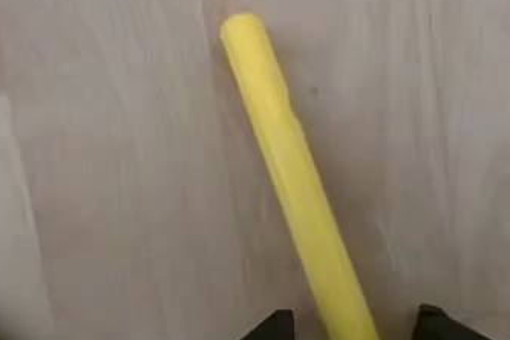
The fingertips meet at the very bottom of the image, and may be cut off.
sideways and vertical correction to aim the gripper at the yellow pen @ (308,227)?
0.009m left, 0.024m up

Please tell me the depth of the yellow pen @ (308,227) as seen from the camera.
~0.098m

